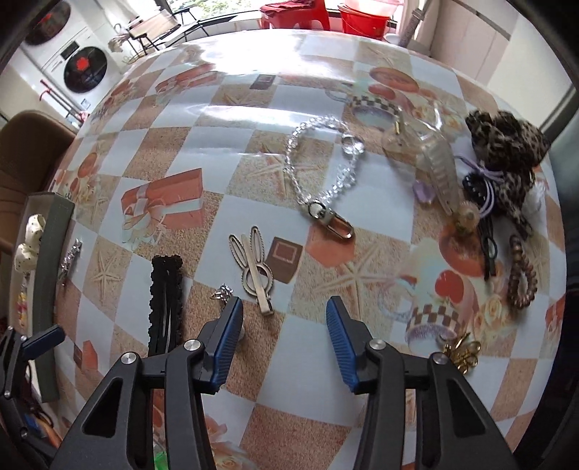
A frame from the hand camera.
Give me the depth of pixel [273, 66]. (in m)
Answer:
I'd say 0.181 meters.
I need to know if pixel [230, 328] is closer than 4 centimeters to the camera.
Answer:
no
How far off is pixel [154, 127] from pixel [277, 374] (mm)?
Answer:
Looks like 259 millimeters.
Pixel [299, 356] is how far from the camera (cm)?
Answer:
It's 12.2 centimeters away.
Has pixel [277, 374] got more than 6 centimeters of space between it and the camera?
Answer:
yes
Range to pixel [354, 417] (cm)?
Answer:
It's roughly 10.6 centimeters from the lens.
